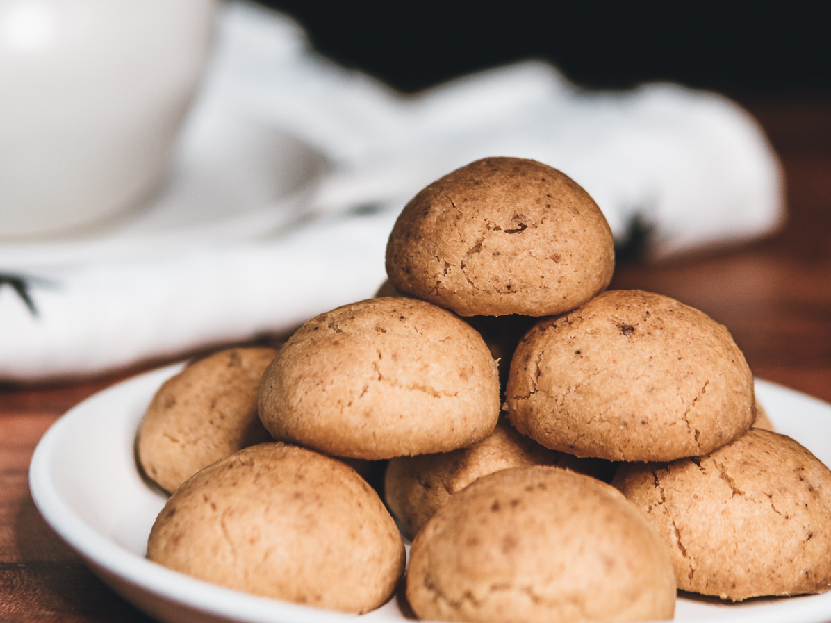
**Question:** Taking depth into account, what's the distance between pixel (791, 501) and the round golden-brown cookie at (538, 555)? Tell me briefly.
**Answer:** 6.0 cm

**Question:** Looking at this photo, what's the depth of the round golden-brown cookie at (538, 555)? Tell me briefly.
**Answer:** About 36.6 cm from the camera.

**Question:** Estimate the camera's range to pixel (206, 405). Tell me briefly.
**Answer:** 43.8 cm, roughly.

